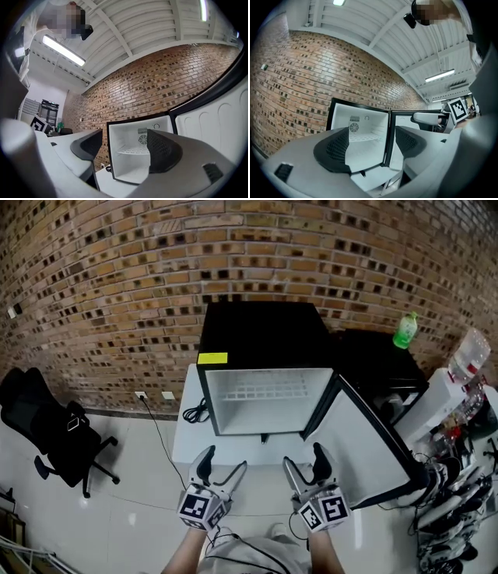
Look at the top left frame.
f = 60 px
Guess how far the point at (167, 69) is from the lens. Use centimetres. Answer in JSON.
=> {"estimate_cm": 77.4}
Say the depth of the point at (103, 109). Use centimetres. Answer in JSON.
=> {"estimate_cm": 115.8}
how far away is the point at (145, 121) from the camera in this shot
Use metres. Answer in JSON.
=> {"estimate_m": 0.297}
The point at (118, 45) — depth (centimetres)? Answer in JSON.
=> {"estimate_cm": 121.8}
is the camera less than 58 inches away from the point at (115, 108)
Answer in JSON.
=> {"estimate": true}
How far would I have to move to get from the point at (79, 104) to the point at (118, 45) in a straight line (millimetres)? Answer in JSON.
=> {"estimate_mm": 2402}
